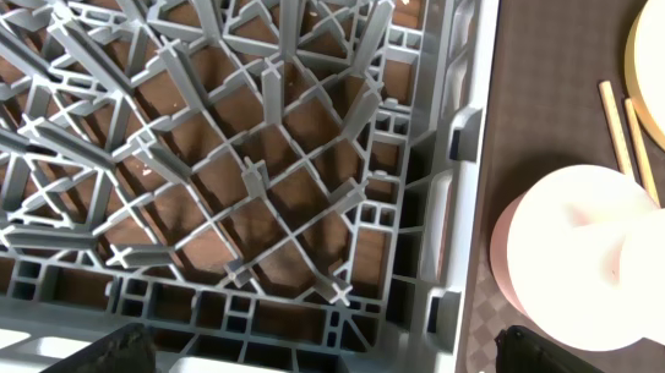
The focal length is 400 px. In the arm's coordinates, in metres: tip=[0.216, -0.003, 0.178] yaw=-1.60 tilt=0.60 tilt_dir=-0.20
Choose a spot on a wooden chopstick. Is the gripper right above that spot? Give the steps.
Wooden chopstick: at (643, 163)
Going straight down, the gripper lands at: (287, 290)
Gap right in the picture ≈ 0.278 m
Gap up in the picture ≈ 0.101 m
Picture right, in the arm's axes = (cos(yaw), sin(yaw)) = (cos(-1.60), sin(-1.60)) = (-0.029, -1.000)
Picture up, in the arm's axes = (-sin(yaw), cos(yaw)) = (1.000, -0.029)
Move = gap right · picture right + gap up · picture up = 0.278 · (-0.029, -1.000) + 0.101 · (1.000, -0.029) = (0.093, -0.281) m
Goal = tip + move = (0.216, -0.003) + (0.093, -0.281) = (0.309, -0.284) m
Distance to move = √(0.093² + (-0.281)²) = 0.296 m
Lined up (within 0.02 m)? 0.296 ≥ 0.02, so no
